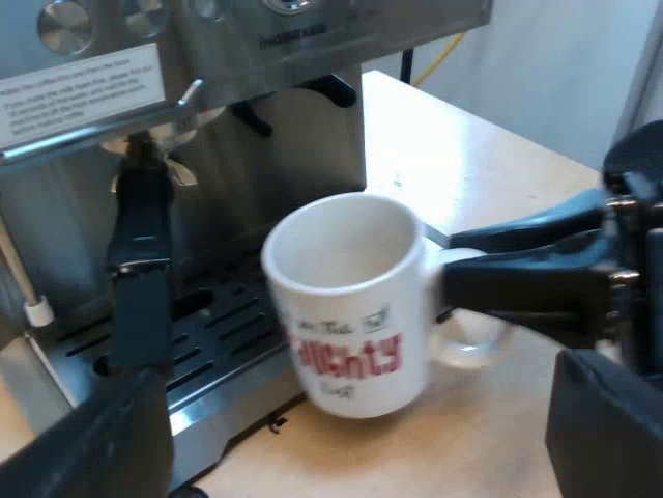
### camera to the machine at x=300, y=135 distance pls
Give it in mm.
472 millimeters

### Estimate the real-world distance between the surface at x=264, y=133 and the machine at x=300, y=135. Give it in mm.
107 millimeters

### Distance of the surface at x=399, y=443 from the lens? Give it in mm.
414 millimeters

